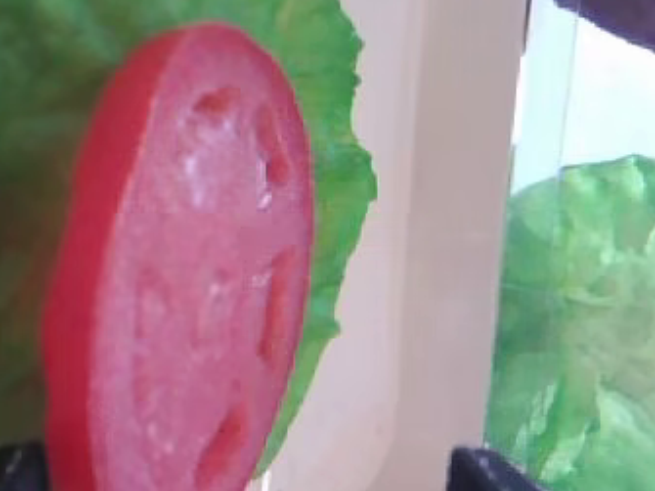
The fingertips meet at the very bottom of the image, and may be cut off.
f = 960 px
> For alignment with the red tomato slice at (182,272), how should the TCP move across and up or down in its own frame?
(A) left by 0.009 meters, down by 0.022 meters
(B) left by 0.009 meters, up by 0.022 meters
B
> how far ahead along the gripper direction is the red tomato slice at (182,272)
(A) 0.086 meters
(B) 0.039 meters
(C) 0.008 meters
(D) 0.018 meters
D
